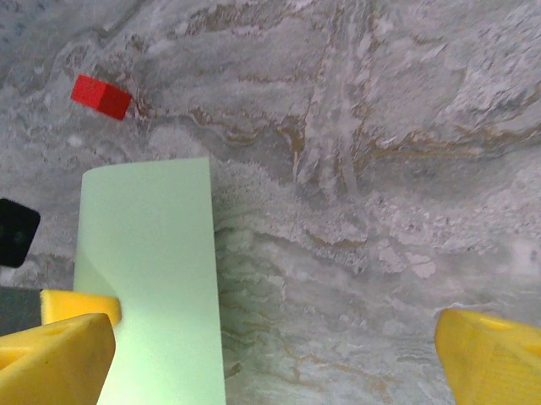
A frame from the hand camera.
Query: How wide does the hand have to open to take the small red block?
Result: Best guess: 2.8 cm.
Query: Tell which is farther away: the small red block or the green sheet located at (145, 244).
Result: I'd go with the small red block.
